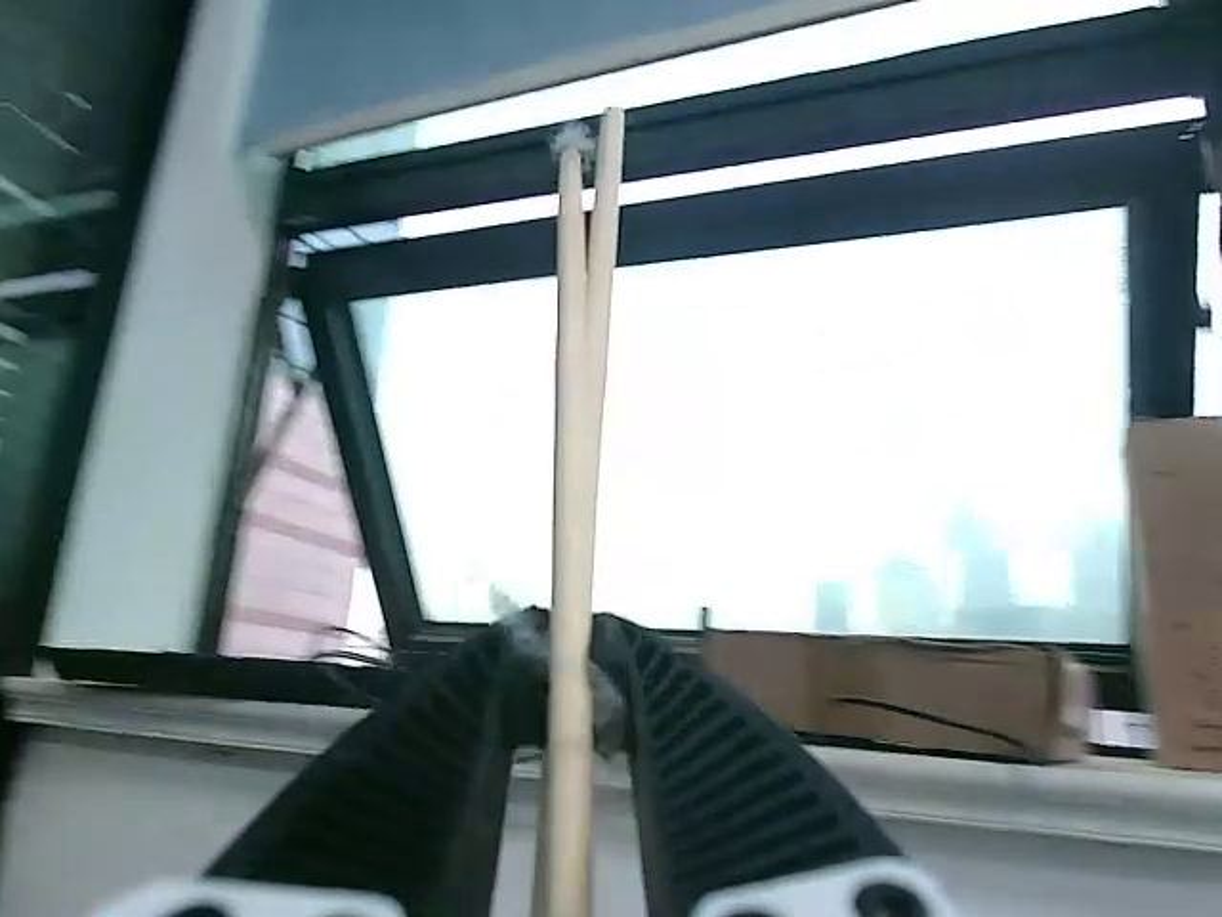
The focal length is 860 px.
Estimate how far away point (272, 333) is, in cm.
90.2
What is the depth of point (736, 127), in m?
0.787
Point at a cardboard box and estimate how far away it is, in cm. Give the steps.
Position in the image: (896, 690)
Opposite edges: (892, 745), (898, 638)
Size in pixels = sqrt((898 - 892)^2 + (745 - 638)^2) = 107 px
Actual size: about 5.4 cm
Distance from the camera = focal length * actual size / size in pixels = 860 * 5.4 / 107 = 43.4 cm
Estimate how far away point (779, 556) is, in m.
0.761
